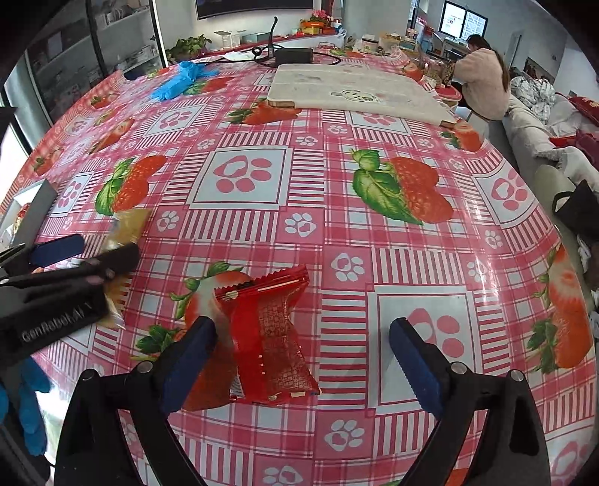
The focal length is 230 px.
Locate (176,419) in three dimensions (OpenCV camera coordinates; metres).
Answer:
(-0.067, 0.089, 0.088)

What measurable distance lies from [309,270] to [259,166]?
0.10m

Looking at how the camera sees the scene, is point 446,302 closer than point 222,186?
Yes

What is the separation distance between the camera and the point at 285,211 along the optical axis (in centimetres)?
15.1

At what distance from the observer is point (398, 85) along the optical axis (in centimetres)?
26.7

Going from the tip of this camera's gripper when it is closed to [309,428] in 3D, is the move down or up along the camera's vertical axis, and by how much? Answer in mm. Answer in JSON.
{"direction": "down", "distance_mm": 48}

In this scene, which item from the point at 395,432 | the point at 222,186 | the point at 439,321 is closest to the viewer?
the point at 395,432

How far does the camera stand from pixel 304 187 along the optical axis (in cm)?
16.1

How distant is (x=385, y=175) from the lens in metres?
0.17

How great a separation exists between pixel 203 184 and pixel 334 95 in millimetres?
190

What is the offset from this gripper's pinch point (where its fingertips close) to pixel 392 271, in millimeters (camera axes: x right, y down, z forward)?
(53, -27, 1)

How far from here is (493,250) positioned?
13.6 cm

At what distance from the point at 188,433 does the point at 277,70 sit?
0.44 metres

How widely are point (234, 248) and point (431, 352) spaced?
0.12 m

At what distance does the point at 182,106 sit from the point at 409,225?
0.33 m

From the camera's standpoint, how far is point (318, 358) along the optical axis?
0.11 m

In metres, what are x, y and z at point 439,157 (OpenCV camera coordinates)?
(0.138, -0.099, 0.187)

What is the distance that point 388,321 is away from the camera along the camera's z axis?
0.12 metres

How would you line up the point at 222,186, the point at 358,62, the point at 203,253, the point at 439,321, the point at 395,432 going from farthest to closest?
the point at 358,62, the point at 222,186, the point at 203,253, the point at 439,321, the point at 395,432

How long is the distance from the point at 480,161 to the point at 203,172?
284mm

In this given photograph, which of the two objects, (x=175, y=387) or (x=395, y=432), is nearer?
(x=175, y=387)

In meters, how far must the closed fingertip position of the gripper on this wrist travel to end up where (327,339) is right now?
0.02

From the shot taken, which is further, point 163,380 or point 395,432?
point 395,432

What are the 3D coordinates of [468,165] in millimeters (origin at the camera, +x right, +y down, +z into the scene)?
(180, -97, 186)

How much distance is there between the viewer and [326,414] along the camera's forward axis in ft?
0.31

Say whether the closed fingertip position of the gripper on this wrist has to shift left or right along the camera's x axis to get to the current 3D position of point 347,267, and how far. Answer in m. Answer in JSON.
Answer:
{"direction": "right", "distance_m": 0.026}

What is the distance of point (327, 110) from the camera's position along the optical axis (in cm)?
22.4
